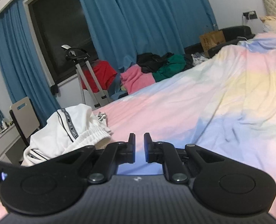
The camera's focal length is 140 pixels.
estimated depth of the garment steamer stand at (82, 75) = 1.08 m.
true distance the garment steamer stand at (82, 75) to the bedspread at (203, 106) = 1.00 m.
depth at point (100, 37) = 1.41 m.
